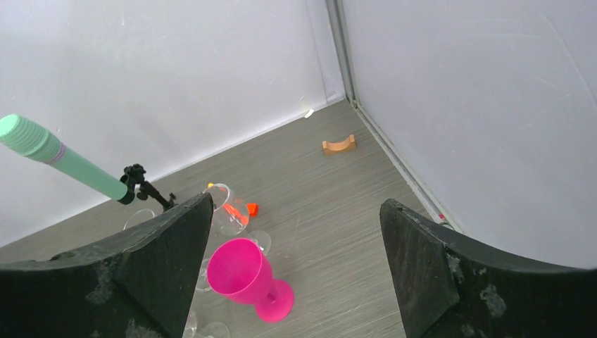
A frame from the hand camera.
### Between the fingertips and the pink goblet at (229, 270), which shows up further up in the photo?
The fingertips.

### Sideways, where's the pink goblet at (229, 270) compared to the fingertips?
107 mm left.

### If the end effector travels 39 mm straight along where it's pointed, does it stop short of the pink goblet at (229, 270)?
Yes.

